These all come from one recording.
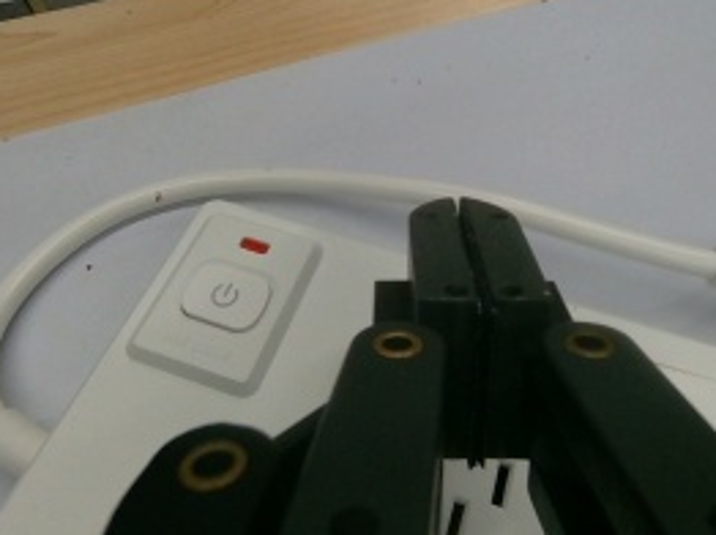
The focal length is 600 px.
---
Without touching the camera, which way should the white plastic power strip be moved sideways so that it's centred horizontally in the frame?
Right.

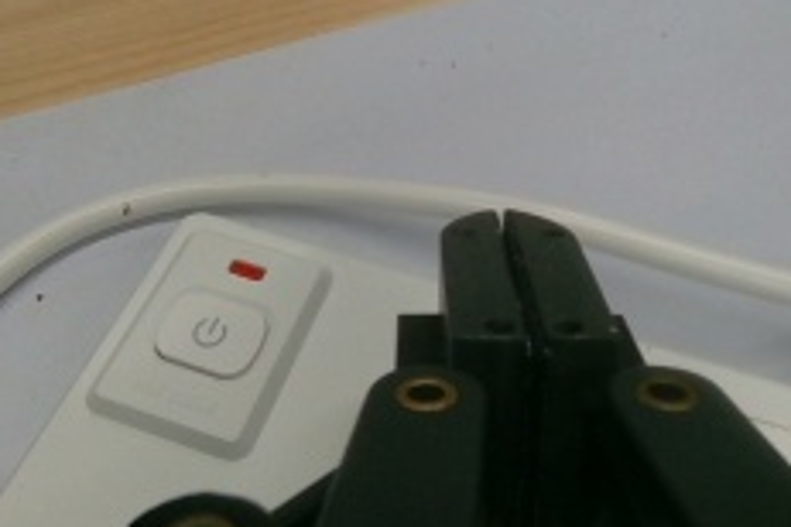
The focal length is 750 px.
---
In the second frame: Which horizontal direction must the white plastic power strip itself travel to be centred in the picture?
Right.

